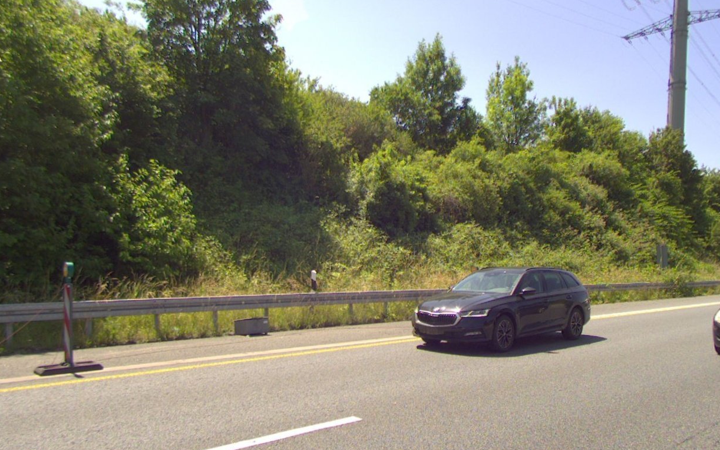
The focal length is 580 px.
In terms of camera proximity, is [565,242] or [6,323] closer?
[6,323]

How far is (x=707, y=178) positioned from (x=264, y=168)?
54269 millimetres

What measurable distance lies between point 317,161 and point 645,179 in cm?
3360

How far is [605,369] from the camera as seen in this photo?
8257mm

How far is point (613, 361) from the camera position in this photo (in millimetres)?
8940

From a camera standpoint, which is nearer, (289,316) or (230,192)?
(289,316)

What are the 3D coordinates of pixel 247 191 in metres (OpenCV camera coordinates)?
(-4.30, -1.20, 22.41)

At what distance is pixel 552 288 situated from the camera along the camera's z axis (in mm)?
11439

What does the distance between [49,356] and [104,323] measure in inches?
84.5

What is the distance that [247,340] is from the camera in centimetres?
1130

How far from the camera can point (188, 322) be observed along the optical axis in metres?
12.7

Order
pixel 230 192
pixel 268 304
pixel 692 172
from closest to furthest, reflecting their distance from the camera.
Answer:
pixel 268 304, pixel 230 192, pixel 692 172

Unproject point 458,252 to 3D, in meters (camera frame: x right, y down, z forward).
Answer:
(4.06, 1.12, 24.22)

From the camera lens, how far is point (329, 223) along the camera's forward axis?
22179 mm

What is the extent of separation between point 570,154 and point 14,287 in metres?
41.9

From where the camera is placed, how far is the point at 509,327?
33.5 feet

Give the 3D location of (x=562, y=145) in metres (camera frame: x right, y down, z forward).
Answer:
(16.56, -6.22, 48.29)

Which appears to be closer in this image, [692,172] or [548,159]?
[548,159]

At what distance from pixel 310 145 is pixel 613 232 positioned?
1959cm

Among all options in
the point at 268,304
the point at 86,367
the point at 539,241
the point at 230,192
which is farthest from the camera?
the point at 539,241

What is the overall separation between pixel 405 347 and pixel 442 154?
28292 mm

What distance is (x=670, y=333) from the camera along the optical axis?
42.4ft

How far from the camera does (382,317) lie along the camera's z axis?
52.0 feet
